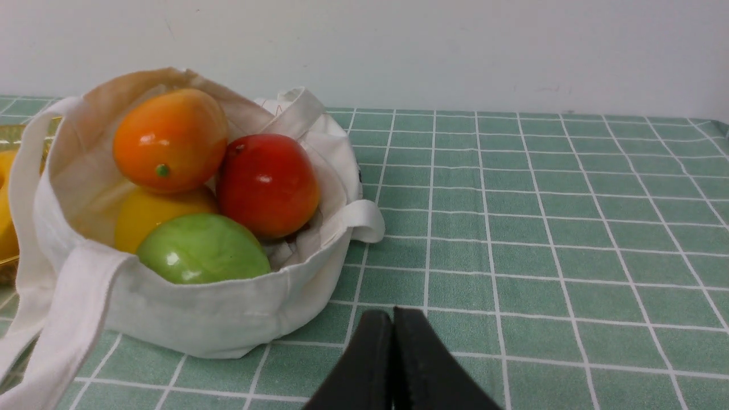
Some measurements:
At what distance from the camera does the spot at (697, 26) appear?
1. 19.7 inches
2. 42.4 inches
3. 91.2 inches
1.
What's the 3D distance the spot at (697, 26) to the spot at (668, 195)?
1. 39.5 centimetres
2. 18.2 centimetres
2.
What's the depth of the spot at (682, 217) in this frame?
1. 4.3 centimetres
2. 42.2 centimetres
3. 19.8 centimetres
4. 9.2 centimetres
2.
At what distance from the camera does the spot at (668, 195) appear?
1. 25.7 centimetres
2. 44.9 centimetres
2.
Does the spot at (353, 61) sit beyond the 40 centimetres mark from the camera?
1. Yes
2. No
1.
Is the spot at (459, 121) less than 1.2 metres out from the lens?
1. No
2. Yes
2.
